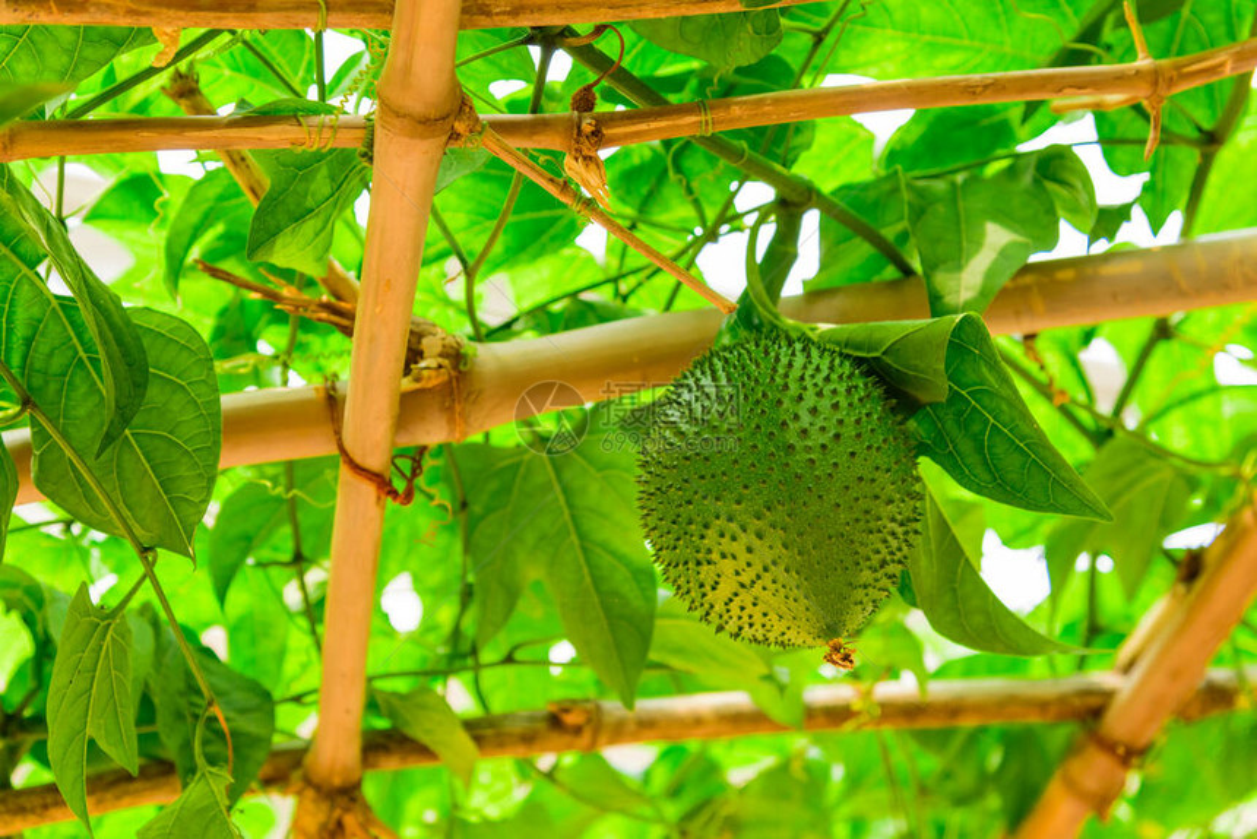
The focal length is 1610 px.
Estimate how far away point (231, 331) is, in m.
0.874
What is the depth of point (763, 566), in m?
0.607
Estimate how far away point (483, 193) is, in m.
0.793
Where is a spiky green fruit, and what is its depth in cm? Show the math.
Pixel: (779, 490)
Opposite edges: (747, 338), (811, 645)
Span in the image = √((811 - 747)² + (645 - 338)²) = 314 px
Real span ≈ 12.0 cm
Depth = focal length × real span / span in the image = 1610 × 12.0 / 314 = 61.5 cm
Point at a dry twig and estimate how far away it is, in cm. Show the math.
Pixel: (592, 214)
Opposite edges: (464, 105), (733, 310)
Span in the image = √((733 - 464)² + (310 - 105)²) = 338 px
Real span ≈ 12.6 cm
Depth = focal length × real span / span in the image = 1610 × 12.6 / 338 = 60.0 cm
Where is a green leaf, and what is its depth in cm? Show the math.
Pixel: (564, 548)
Opposite edges: (485, 446), (640, 671)
Span in the image = √((640 - 485)² + (671 - 446)²) = 273 px
Real span ≈ 13.8 cm
Depth = focal length × real span / span in the image = 1610 × 13.8 / 273 = 81.4 cm
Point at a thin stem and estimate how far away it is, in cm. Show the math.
Pixel: (749, 160)
Opposite edges: (564, 34), (915, 271)
Span in the image = √((915 - 564)² + (271 - 34)²) = 424 px
Real span ≈ 18.3 cm
Depth = focal length × real span / span in the image = 1610 × 18.3 / 424 = 69.5 cm
